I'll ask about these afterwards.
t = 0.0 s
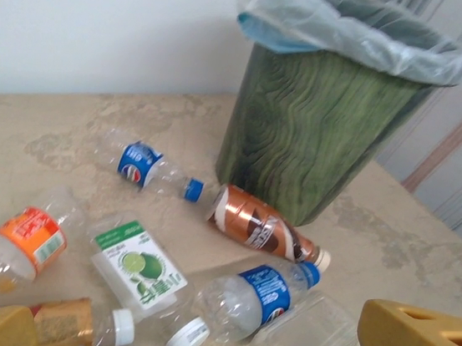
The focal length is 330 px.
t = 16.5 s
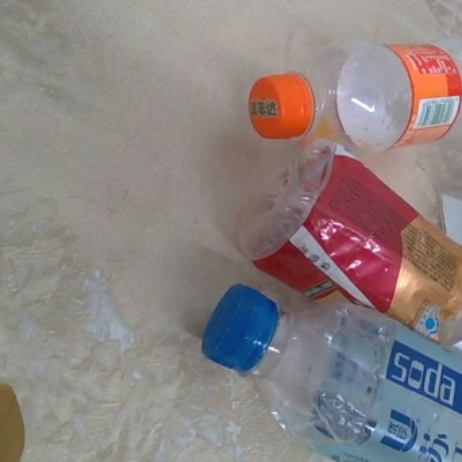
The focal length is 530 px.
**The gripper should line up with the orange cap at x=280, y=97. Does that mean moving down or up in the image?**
up

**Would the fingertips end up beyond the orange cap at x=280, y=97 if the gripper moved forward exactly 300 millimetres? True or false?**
True

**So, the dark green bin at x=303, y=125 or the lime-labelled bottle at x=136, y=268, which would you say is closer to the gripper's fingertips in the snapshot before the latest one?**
lime-labelled bottle

